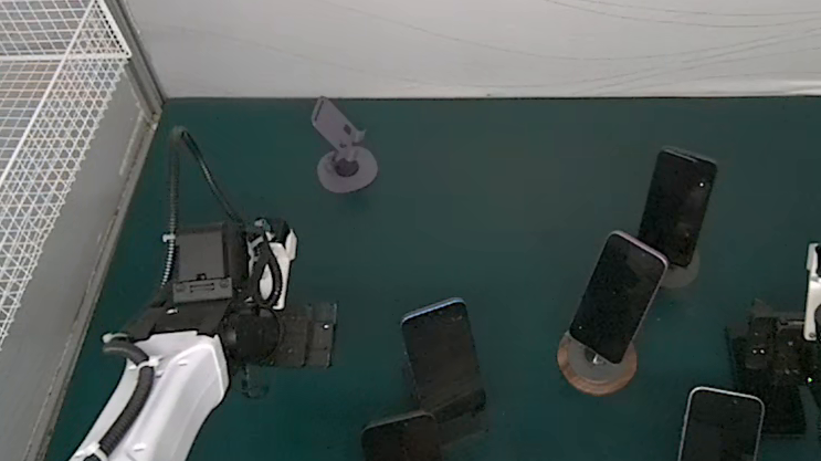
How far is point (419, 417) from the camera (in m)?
0.745
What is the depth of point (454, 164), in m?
1.149
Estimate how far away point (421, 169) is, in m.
1.142
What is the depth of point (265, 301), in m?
0.770
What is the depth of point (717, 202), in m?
0.953
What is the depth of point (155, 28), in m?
1.174
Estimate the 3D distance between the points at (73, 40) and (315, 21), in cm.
47.0
